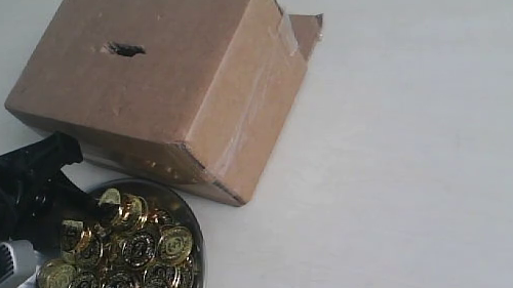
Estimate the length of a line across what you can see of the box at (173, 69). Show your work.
True size ≈ 21.7 cm
Endpoints: (54, 17), (285, 118)
Size in pixels = √((285 − 54)² + (118 − 17)²) = 252 px
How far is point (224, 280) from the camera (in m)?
0.400
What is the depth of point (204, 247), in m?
0.409
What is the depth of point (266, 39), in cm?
37.4
